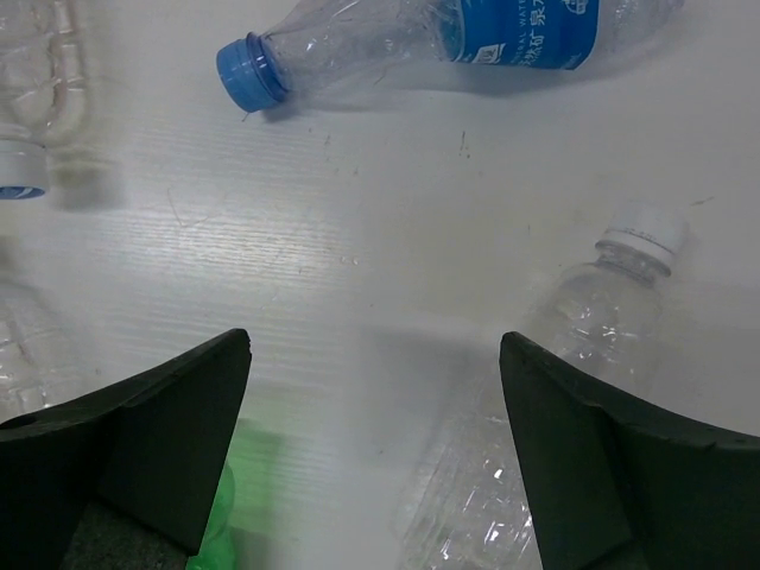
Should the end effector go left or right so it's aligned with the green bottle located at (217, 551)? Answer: left
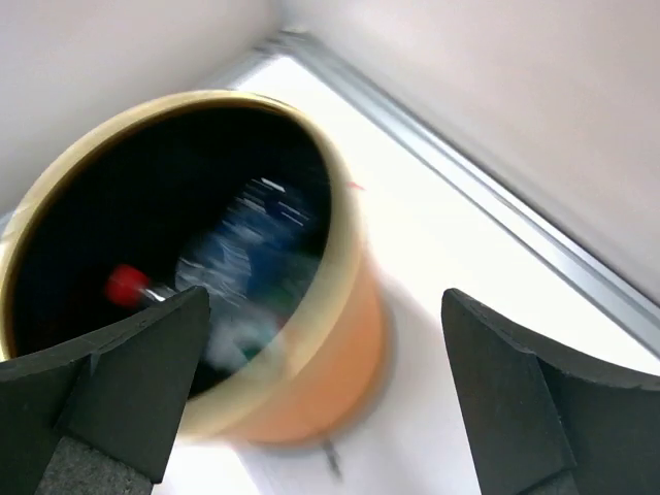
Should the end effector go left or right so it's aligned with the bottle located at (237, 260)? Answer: left
